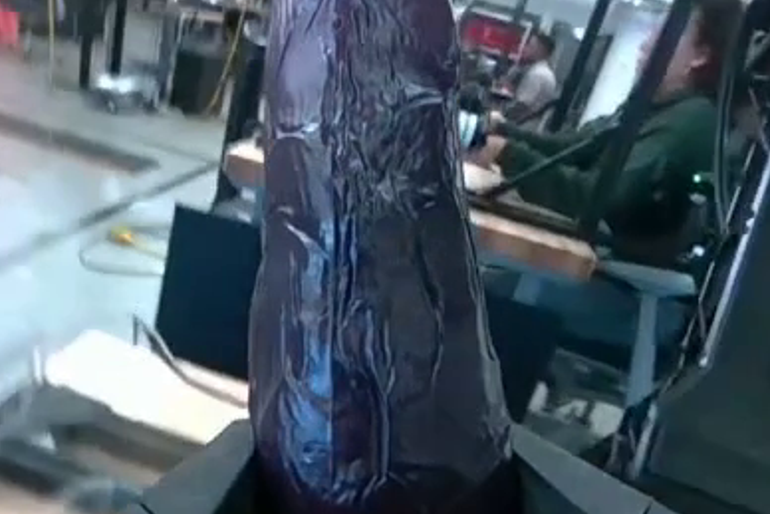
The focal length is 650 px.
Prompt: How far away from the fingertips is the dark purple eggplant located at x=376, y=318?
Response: About 33 mm.

